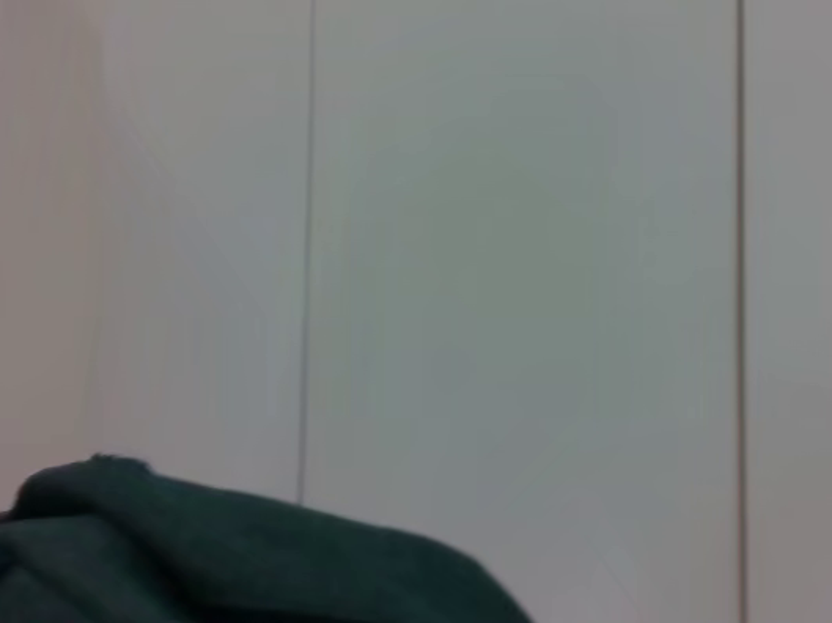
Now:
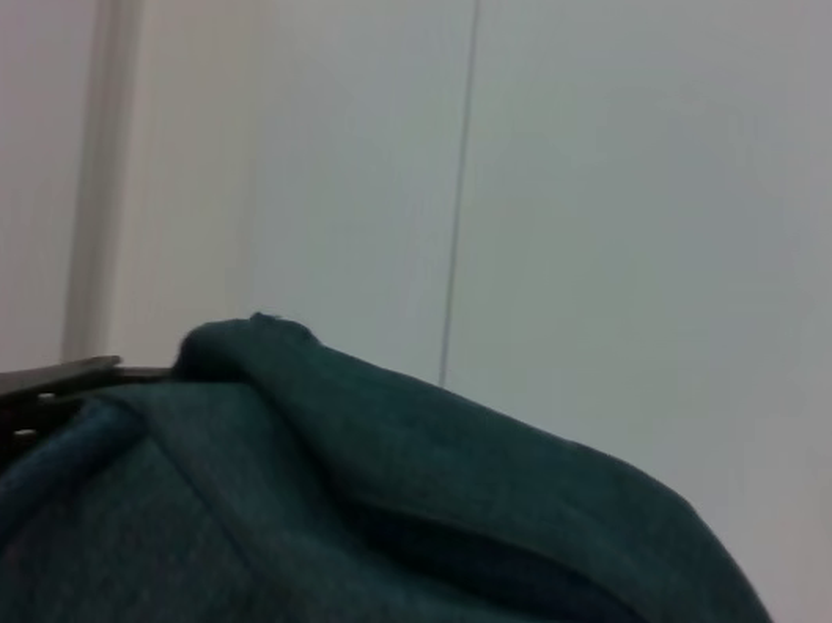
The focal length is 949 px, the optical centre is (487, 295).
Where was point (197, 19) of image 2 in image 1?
[37, 142]
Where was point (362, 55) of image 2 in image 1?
[206, 169]
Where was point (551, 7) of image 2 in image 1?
[379, 118]
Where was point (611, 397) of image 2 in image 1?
[466, 472]
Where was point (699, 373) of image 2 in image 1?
[540, 441]
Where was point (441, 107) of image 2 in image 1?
[285, 214]
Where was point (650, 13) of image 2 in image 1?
[466, 121]
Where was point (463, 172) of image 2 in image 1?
[311, 273]
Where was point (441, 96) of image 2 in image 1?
[285, 203]
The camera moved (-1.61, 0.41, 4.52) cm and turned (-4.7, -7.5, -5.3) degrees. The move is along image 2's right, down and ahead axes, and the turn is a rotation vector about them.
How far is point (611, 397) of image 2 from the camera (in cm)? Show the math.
Match in image 1: (466, 472)
Lens distortion: small
Corrected for the turn = (466, 472) rotated by (4.7, 7.5, 5.3) degrees = (577, 396)
Disparity in x = 577 − 611 = -34 px
Pixels from centre = 577 − 487 = 90 px
Depth = (focal length × move right − pixels from centre × move ahead) / disparity = (949 × (-1.61) − 90 × 4.52) / (-34) = (-1527.89 − 406.8) / (-34) = -1934.69 / (-34) = 56.9 cm
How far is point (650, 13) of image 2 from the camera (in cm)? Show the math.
Match in image 1: (466, 121)
Lens distortion: small
Corrected for the turn = (466, 121) rotated by (4.7, 7.5, 5.3) degrees = (612, 42)
Disparity in x = 612 − 650 = -38 px
Pixels from centre = 612 − 487 = 125 px
Depth = (focal length × move right − pixels from centre × move ahead) / disparity = (949 × (-1.61) − 125 × 4.52) / (-38) = (-1527.89 − 565) / (-38) = -2092.89 / (-38) = 55.1 cm
